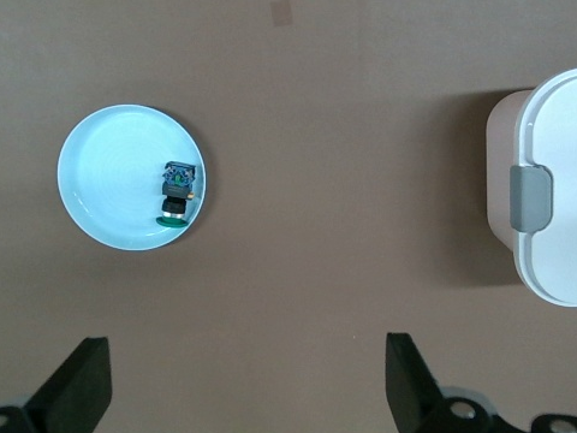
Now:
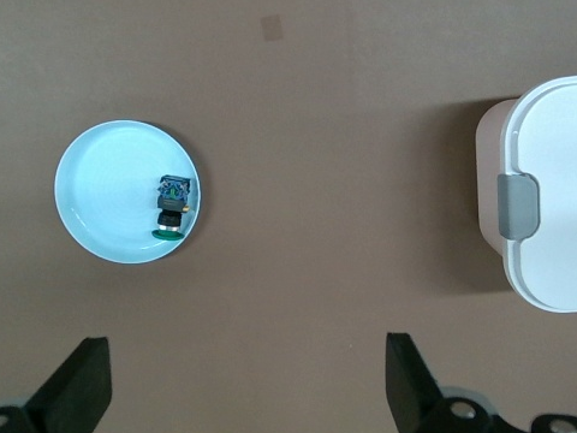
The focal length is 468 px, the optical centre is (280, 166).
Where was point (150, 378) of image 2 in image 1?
[152, 366]
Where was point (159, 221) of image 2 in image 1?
[163, 208]
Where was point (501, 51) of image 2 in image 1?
[515, 41]
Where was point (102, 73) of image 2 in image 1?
[108, 57]
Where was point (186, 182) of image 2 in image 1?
[192, 168]
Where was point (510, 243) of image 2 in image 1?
[521, 236]
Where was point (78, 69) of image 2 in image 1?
[83, 51]
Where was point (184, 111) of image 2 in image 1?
[190, 96]
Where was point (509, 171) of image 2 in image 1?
[522, 162]
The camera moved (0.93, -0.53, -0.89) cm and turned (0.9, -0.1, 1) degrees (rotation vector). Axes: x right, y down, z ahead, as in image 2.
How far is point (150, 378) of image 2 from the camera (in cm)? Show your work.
Match in image 1: (152, 366)
Lens distortion: small
With the camera's turn undone = (152, 366) rotated by (-0.9, 0.1, -1) degrees = (156, 377)
Disparity in x = 156 − 150 = 6 px, too small to triangulate
Depth by eye ≈ 64.5 cm
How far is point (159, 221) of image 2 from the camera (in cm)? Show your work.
Match in image 1: (163, 208)
Lens distortion: small
With the camera's turn undone = (163, 208) rotated by (-0.9, 0.1, -1) degrees = (165, 217)
Disparity in x = 165 − 159 = 6 px, too small to triangulate
Depth by eye ≈ 58.1 cm
